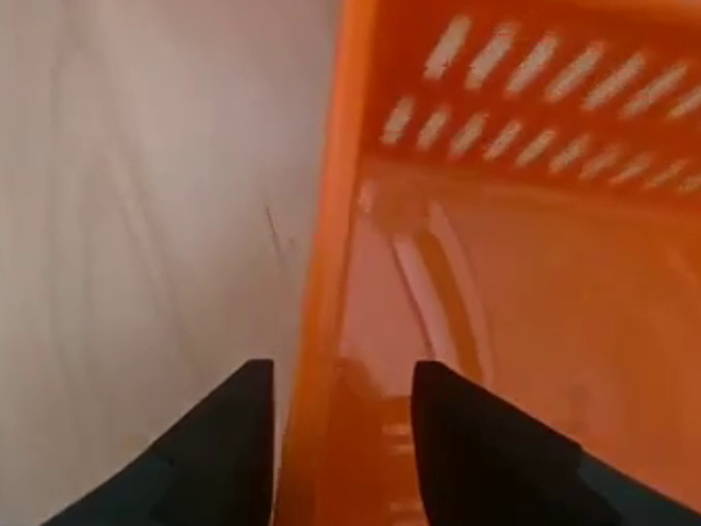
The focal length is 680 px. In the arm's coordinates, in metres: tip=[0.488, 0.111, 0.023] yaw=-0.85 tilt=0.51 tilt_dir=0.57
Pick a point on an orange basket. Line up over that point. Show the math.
Orange basket: at (637, 172)
Spot straight below the gripper: (320, 388)
Gap right in the picture: about 0.065 m
Gap up in the picture: about 0.043 m
Picture right, in the arm's axes = (cos(yaw), sin(yaw)) = (cos(-0.85), sin(-0.85)) = (0.660, -0.751)
Picture up, in the arm's axes = (-sin(yaw), cos(yaw)) = (0.751, 0.660)
Move = gap right * picture right + gap up * picture up = 0.065 * (0.660, -0.751) + 0.043 * (0.751, 0.660) = (0.075, -0.020) m
Goal = tip + move = (0.488, 0.111) + (0.075, -0.020) = (0.563, 0.091) m
Length of the move = sqrt(0.075^2 + (-0.020)^2) = 0.078 m
Lined up before the move (within 0.02 m)? 0.078 >= 0.02, so no
